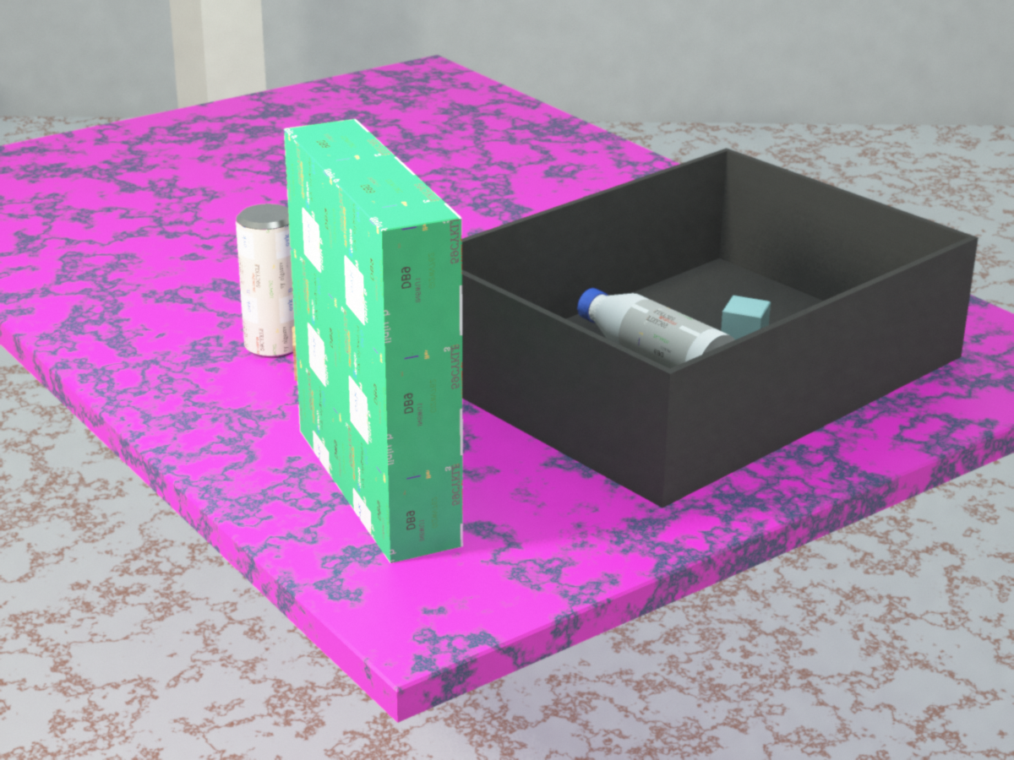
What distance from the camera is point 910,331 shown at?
157.3 centimetres

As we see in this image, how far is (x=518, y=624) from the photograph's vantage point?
127.2 centimetres

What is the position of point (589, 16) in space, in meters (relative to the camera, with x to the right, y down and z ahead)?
(0.196, -0.865, 4.248)

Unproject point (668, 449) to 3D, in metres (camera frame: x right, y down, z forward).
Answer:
(0.126, 0.054, 1.390)

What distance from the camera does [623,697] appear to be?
2372 mm

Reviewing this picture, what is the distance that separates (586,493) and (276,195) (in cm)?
70.6

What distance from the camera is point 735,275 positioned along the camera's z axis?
5.904ft

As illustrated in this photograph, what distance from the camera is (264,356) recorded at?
5.359 feet

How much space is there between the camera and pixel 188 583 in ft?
8.52

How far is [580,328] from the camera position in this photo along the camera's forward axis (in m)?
1.43

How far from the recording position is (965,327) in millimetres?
1636

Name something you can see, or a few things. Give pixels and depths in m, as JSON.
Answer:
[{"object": "bottle", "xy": [650, 328], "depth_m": 1.593}, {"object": "box", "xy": [378, 334], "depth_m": 1.261}]

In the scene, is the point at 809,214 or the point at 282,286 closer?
the point at 282,286

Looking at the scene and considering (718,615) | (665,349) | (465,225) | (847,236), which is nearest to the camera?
(665,349)

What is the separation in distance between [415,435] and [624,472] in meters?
0.21

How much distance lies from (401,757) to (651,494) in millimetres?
961

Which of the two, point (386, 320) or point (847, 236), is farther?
point (847, 236)

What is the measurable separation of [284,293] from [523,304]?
0.844 ft
